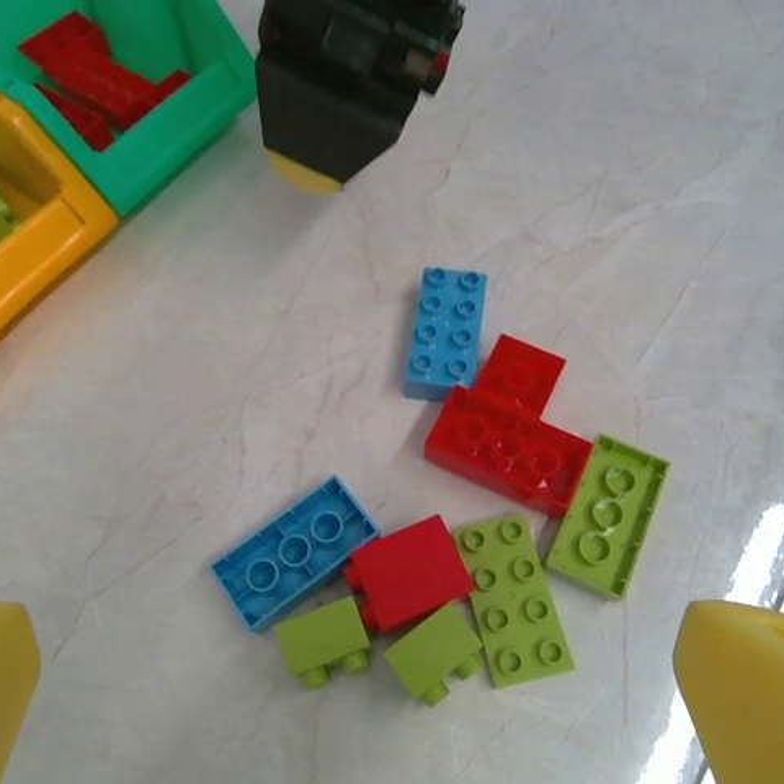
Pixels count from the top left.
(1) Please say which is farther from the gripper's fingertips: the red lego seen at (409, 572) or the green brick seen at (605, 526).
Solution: the green brick
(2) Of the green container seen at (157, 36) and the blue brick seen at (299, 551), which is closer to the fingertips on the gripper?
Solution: the blue brick
